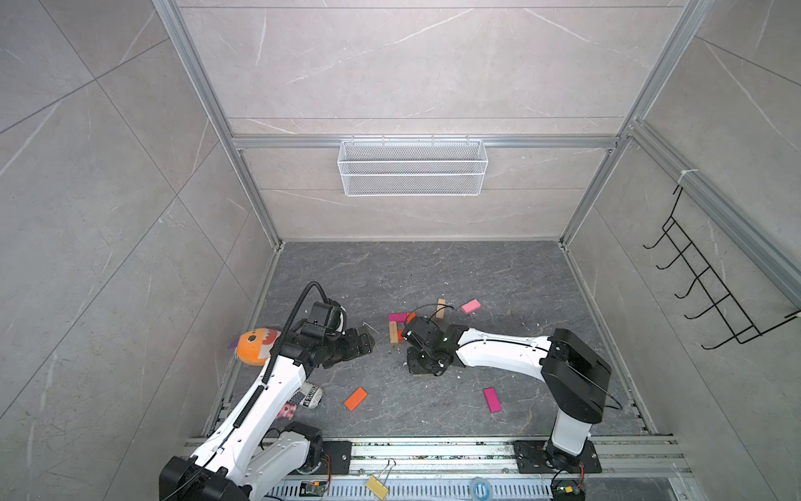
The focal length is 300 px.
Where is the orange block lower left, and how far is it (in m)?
(359, 394), 0.840 m
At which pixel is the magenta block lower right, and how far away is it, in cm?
(494, 406), 83.0 cm
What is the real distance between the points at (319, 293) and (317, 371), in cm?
31.8
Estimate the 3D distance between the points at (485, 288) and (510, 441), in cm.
48.1
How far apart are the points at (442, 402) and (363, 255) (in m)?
0.610
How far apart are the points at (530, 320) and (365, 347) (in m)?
0.585
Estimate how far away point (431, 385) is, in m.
0.868
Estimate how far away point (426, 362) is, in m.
0.741
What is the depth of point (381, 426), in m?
0.800
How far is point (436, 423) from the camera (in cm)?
80.6
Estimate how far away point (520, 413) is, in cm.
82.2
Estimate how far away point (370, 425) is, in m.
0.803
